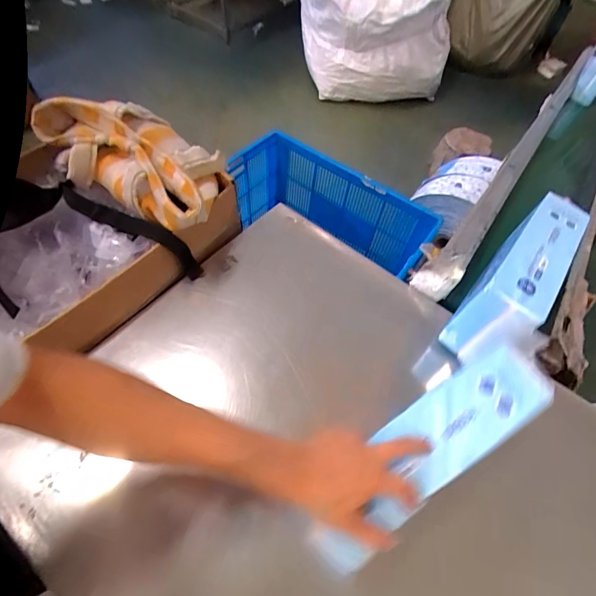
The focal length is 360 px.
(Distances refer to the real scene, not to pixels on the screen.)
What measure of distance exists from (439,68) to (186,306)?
91.26 inches

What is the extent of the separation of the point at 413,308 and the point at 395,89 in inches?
76.41

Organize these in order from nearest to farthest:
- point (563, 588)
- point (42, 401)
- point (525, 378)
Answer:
point (42, 401) < point (525, 378) < point (563, 588)

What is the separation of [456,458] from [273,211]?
1.973ft

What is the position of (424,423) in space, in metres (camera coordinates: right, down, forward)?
(0.152, 0.151, 0.436)

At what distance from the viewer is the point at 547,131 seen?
1339 millimetres

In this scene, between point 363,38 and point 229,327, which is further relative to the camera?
point 363,38

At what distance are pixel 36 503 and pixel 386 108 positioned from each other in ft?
8.35

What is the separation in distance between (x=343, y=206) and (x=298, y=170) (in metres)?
0.23

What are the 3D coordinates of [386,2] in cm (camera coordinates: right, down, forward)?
(46.5, -155.3, 190.4)

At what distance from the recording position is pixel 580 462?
64.8cm

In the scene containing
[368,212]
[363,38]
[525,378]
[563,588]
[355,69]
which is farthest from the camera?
[355,69]

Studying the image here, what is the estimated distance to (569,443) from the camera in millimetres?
657

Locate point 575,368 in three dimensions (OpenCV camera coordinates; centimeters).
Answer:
(50.0, 12.7, 65.4)

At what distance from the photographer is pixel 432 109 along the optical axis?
2329 millimetres

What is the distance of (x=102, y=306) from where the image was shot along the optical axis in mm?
679

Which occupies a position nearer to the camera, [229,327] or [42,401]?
[42,401]

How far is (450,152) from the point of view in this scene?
1946mm

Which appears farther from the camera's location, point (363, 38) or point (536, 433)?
point (363, 38)

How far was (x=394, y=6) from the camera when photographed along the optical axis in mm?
1846

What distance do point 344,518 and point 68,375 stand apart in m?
0.29

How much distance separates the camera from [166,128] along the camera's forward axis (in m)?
0.73

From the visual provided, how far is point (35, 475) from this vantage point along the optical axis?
20.41 inches
